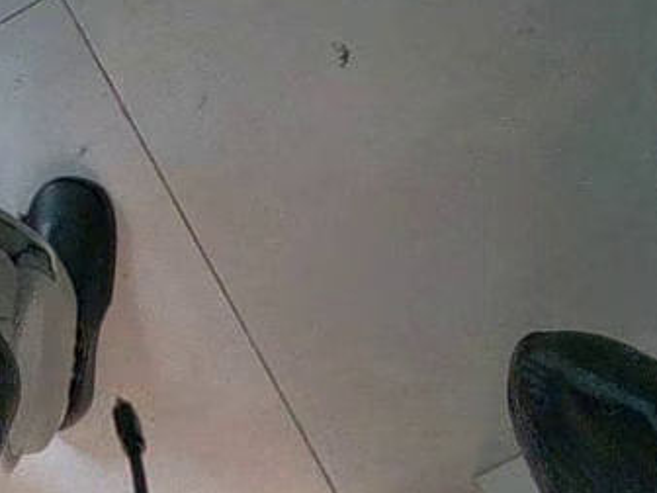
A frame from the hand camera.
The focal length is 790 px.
Depth reading at the spot at (0, 34)?
=> about 555 mm
The spot at (364, 474) — depth?
=> about 646 mm
The spot at (208, 184) further away than the spot at (528, 357)? (yes/no)
=> yes
For this image, determine the depth of the spot at (192, 315).
=> about 606 mm
What depth would a depth sensor at the camera report for the spot at (452, 304)?
=> about 632 mm
What depth does the camera see the spot at (231, 423) at?
=> about 624 mm
Distance between the spot at (231, 423) and the spot at (528, 357) please
=> about 549 mm
